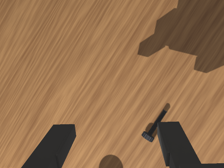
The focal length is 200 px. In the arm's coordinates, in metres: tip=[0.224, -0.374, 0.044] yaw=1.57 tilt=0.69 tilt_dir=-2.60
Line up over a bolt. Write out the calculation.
Bolt: at (153, 127)
Where the gripper would land if lowered straight down: (149, 132)
Offset right in the image ~ 0.005 m
Offset up in the image ~ 0.006 m
Image right, in the arm's axes = (cos(yaw), sin(yaw)) = (cos(1.57), sin(1.57)) = (0.001, 1.000)
Image up, in the arm's axes = (-sin(yaw), cos(yaw)) = (-1.000, 0.001)
Move = offset right * image right + offset up * image up = 0.005 * (0.001, 1.000) + 0.006 * (-1.000, 0.001) = (-0.006, 0.005) m
New position = tip + move = (0.224, -0.374) + (-0.006, 0.005) = (0.218, -0.369) m
Distance to move = sqrt((-0.006)**2 + 0.005**2) = 0.008 m
Lined up to begin with (within 0.02 m)? 0.008 < 0.02, so yes
